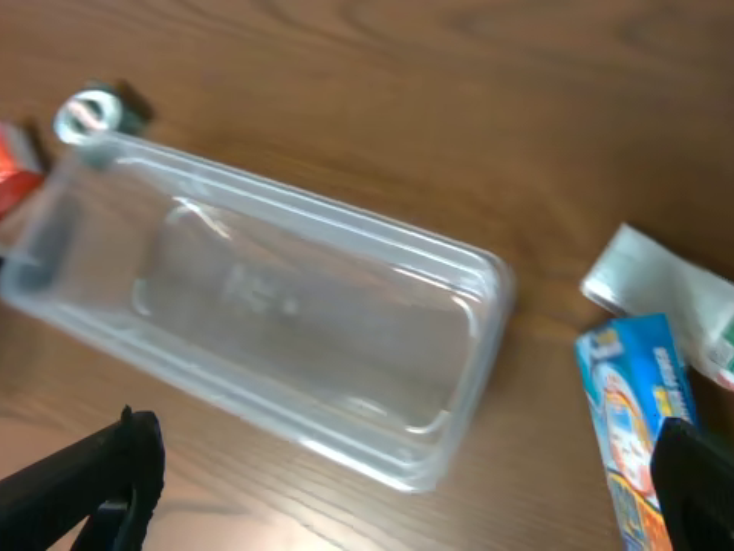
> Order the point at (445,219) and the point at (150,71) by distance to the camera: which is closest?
Measured from the camera, the closer of the point at (445,219) and the point at (150,71) is the point at (445,219).
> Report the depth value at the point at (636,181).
The camera's distance to the point at (636,181) comes out to 13.3 inches.
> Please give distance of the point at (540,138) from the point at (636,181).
The straight-line distance between the point at (540,138) and the point at (636,181) is 3.0 inches.
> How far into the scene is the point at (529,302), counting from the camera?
The distance from the camera to the point at (529,302) is 13.4 inches.
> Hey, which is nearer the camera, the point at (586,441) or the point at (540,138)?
Of the point at (586,441) and the point at (540,138), nearest the camera position is the point at (586,441).
